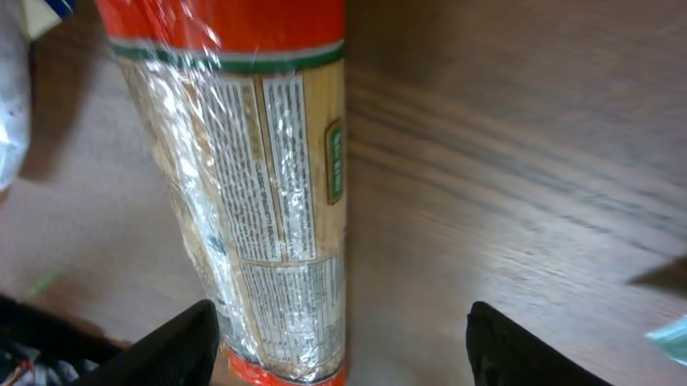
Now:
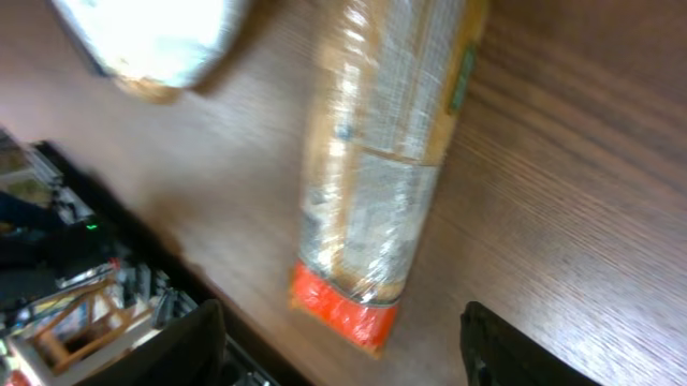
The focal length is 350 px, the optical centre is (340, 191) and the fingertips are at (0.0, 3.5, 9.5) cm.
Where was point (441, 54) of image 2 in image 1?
[296, 151]
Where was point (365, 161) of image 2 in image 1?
[251, 272]
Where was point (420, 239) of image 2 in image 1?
[346, 309]
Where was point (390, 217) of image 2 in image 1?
[301, 315]
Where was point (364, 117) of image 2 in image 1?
[232, 232]
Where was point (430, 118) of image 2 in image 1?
[311, 218]
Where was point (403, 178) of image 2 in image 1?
[301, 280]
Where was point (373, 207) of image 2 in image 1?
[278, 311]
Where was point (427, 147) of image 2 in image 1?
[318, 244]
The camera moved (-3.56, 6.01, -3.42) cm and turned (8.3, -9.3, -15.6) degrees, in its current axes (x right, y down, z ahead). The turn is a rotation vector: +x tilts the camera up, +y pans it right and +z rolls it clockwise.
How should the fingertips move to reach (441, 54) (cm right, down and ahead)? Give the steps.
Same point in image 1: (296, 151)
Lens distortion: small
With the camera's turn undone = (296, 151) rotated by (-8.3, 9.3, 15.6) degrees = (358, 199)
Parallax in y = 199 - 54 = 145 px
Pixels from centre = 199 - 191 = 8 px
Depth = (focal length * move down - pixels from centre * move ahead) / parallax = (350 * 6.01 - 8 * (-3.42)) / 145 = (2103.5 - (-27.36)) / 145 = 2130.86 / 145 = 14.7 cm
Right of the camera = (x - centre x) * depth / focal length = (441 - 340) * 14.7 / 350 = 4.2 cm
Down from the camera = (y - centre y) * depth / focal length = (54 - 191) * 14.7 / 350 = -5.8 cm
Offset = (right, down, depth) - fingertips = (4.2, -5.8, 14.7) - (0.0, 3.5, 9.5) = (4.2, -9.3, 5.2) cm
If I closed now, would that point be between the fingertips? no
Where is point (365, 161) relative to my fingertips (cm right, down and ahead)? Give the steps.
Same point in image 1: (251, 272)
Lens distortion: small
With the camera's turn undone = (251, 272) rotated by (-8.3, 9.3, 15.6) degrees = (281, 303)
Parallax in y = 303 - 161 = 142 px
Pixels from centre = 303 - 191 = 112 px
Depth = (focal length * move down - pixels from centre * move ahead) / parallax = (350 * 6.01 - 112 * (-3.42)) / 142 = (2103.5 - (-383.04)) / 142 = 2486.54 / 142 = 17.5 cm
Right of the camera = (x - centre x) * depth / focal length = (365 - 340) * 17.5 / 350 = 1.2 cm
Down from the camera = (y - centre y) * depth / focal length = (161 - 191) * 17.5 / 350 = -1.5 cm
Offset = (right, down, depth) - fingertips = (1.2, -1.5, 17.5) - (0.0, 3.5, 9.5) = (1.2, -5.0, 8.0) cm
If I closed now, would that point be between the fingertips? no
